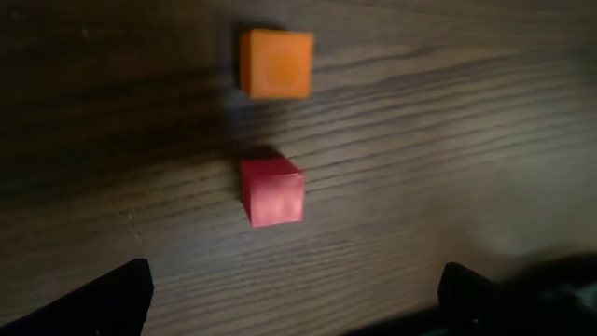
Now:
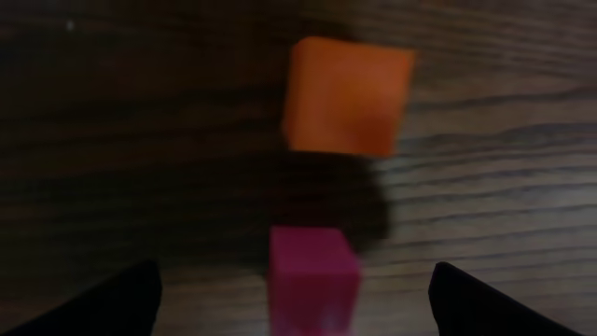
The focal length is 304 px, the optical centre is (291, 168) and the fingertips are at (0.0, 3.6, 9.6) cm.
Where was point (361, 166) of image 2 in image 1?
[292, 113]
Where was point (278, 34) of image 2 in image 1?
[229, 28]
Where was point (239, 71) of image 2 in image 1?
[206, 55]
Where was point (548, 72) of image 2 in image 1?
[400, 40]
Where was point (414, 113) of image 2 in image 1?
[323, 73]
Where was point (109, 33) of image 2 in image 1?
[113, 35]
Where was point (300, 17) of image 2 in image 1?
[243, 15]
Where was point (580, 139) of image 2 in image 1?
[425, 82]
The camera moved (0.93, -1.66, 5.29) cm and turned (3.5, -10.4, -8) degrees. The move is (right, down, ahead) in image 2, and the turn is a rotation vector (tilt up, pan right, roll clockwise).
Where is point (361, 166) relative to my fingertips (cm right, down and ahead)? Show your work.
Same point in image 1: (292, 113)
Lens distortion: small
Without the rotation = (292, 113) rotated by (-3.5, 10.4, 8) degrees = (354, 136)
Disparity in y = 136 - 166 = -30 px
Pixels from centre = 136 - 168 = -32 px
Depth = (focal length * move down - pixels from centre * move ahead) / disparity = (304 * (-1.66) - (-32) * 5.29) / (-30) = (-504.64 - (-169.28)) / (-30) = -335.36 / (-30) = 11.2 cm
Right of the camera = (x - centre x) * depth / focal length = (361 - 291) * 11.2 / 304 = 2.6 cm
Down from the camera = (y - centre y) * depth / focal length = (166 - 168) * 11.2 / 304 = -0.1 cm
Offset = (right, down, depth) - fingertips = (2.6, -0.1, 11.2) - (0.0, 3.6, 9.6) = (2.6, -3.7, 1.6) cm
Between the fingers? no
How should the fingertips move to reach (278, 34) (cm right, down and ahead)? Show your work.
Same point in image 1: (229, 28)
Lens distortion: small
Without the rotation = (229, 28) rotated by (-3.5, 10.4, 8) degrees = (304, 49)
Disparity in x = 304 - 278 = 26 px
Pixels from centre = 304 - 291 = 13 px
Depth = (focal length * move right - pixels from centre * move ahead) / disparity = (304 * 0.93 - 13 * 5.29) / 26 = (282.72 - 68.77) / 26 = 213.95 / 26 = 8.2 cm
Right of the camera = (x - centre x) * depth / focal length = (278 - 291) * 8.2 / 304 = -0.4 cm
Down from the camera = (y - centre y) * depth / focal length = (34 - 168) * 8.2 / 304 = -3.6 cm
Offset = (right, down, depth) - fingertips = (-0.4, -3.6, 8.2) - (0.0, 3.6, 9.6) = (-0.4, -7.2, -1.4) cm
Between the fingers? no
